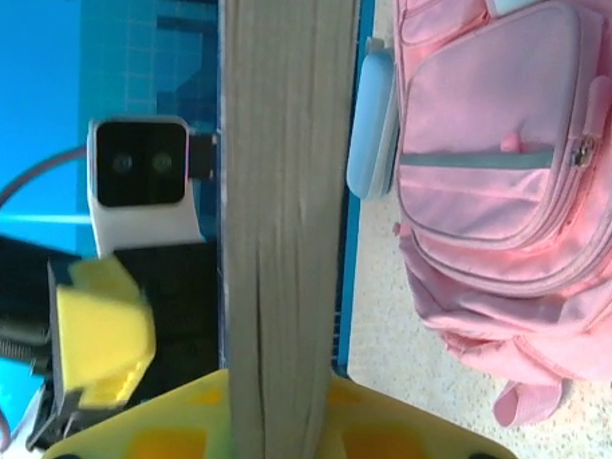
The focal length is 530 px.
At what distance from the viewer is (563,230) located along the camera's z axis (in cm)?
29.4

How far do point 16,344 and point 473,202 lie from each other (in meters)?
0.290

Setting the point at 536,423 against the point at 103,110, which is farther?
the point at 103,110

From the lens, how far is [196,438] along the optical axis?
0.071m

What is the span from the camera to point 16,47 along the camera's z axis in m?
0.688

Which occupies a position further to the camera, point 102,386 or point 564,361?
point 564,361

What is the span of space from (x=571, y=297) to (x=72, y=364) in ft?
0.813

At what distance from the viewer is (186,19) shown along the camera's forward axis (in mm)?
739

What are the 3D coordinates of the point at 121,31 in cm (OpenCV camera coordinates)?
(-26.5, -28.5, 72.0)

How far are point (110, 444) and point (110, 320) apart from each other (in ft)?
0.340

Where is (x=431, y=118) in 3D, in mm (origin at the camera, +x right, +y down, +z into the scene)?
(101, -90, 427)

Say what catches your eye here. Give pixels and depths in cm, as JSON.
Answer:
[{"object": "student bag", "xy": [532, 143], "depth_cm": 30.3}]

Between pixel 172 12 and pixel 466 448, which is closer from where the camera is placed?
pixel 466 448

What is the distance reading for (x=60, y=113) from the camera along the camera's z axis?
71.6 cm

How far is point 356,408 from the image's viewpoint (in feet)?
0.251

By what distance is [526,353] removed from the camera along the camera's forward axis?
32.3 cm

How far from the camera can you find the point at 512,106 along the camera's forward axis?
1.074 ft

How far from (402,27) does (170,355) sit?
371mm
